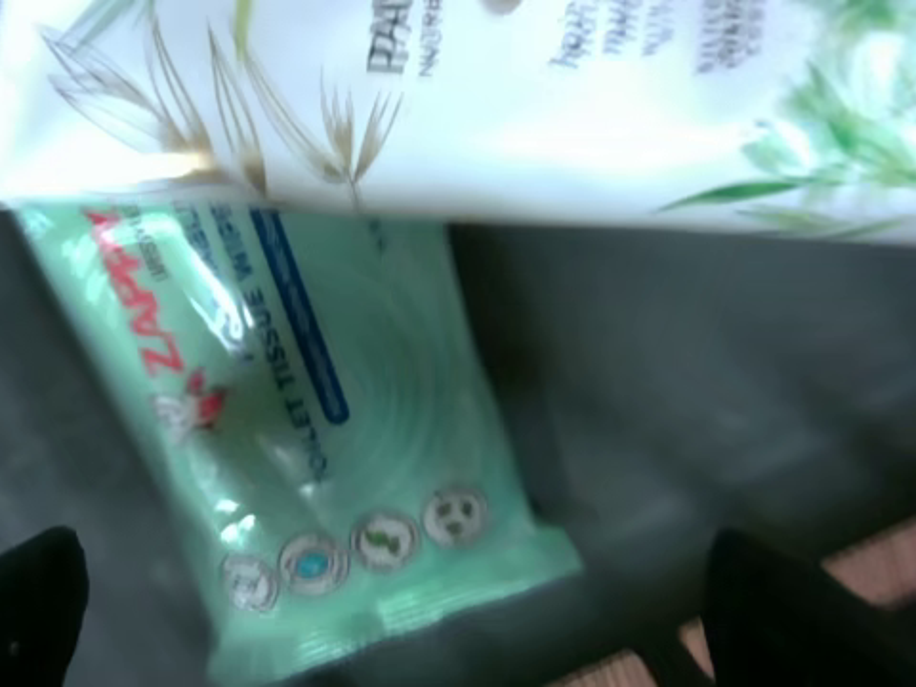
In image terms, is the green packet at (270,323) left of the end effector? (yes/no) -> Yes
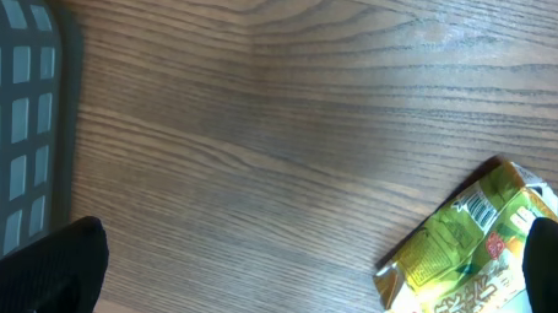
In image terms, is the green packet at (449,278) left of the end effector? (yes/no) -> No
